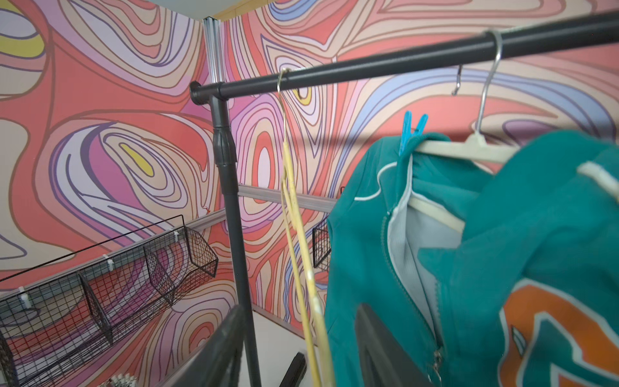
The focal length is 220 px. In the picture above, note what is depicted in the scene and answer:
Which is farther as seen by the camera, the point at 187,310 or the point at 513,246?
the point at 187,310

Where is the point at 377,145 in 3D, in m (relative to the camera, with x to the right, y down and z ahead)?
(0.115, -0.066, 0.316)

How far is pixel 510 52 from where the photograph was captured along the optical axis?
0.157 m

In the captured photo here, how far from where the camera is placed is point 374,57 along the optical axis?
0.200 metres

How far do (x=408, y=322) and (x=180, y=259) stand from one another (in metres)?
0.625

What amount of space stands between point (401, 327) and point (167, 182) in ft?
2.101

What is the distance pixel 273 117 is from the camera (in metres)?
0.650

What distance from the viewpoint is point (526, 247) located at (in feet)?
0.385

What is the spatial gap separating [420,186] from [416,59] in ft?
0.365

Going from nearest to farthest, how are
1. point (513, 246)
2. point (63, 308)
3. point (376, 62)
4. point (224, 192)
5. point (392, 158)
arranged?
1. point (513, 246)
2. point (376, 62)
3. point (392, 158)
4. point (224, 192)
5. point (63, 308)

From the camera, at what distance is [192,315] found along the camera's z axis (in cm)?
73.1

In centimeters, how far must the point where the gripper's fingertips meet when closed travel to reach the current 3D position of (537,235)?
13.1

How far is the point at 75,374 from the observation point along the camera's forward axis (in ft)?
1.623

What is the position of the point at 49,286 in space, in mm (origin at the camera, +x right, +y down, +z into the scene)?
(-495, 173, 428)

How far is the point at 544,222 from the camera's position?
113mm

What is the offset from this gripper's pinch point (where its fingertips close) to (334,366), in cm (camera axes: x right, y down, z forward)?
(5.4, 19.8, 23.8)

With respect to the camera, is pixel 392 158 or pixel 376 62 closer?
pixel 376 62

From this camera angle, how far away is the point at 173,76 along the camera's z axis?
601 millimetres

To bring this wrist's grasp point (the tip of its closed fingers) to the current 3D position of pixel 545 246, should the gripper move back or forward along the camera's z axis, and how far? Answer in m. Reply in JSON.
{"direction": "forward", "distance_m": 0.019}

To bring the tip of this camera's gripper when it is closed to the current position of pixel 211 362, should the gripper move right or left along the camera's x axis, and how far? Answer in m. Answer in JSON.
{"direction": "left", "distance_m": 0.026}

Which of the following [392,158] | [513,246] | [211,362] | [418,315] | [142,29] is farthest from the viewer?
[142,29]

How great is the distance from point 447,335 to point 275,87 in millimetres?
272

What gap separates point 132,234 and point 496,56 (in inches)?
28.77

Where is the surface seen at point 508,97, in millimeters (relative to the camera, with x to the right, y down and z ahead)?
(362, -154, 372)

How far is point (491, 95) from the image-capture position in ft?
1.263

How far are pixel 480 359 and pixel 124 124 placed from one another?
721 millimetres

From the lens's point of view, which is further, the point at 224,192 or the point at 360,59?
the point at 224,192
